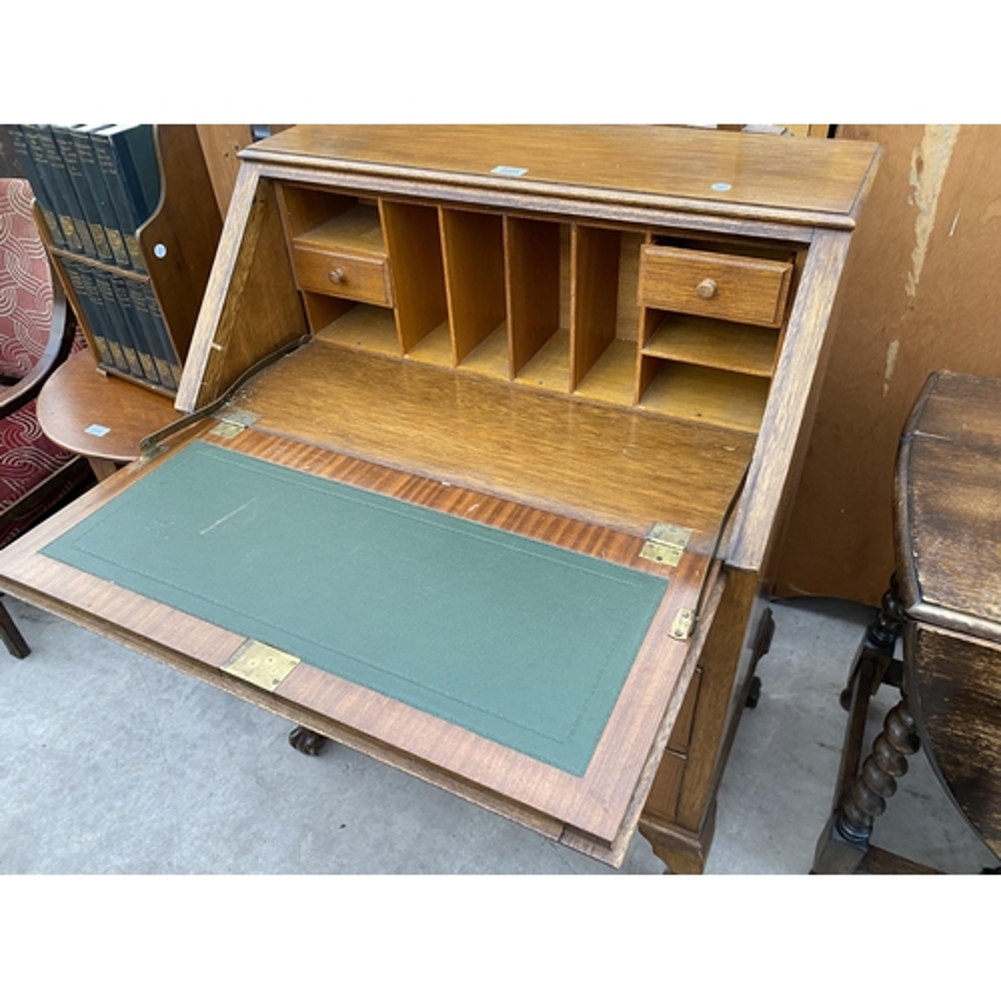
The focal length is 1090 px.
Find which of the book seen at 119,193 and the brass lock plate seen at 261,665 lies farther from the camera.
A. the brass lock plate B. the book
B. the book
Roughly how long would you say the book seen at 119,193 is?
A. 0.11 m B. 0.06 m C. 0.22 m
C. 0.22 m
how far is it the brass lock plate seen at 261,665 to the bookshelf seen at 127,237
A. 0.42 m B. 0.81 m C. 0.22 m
B. 0.81 m
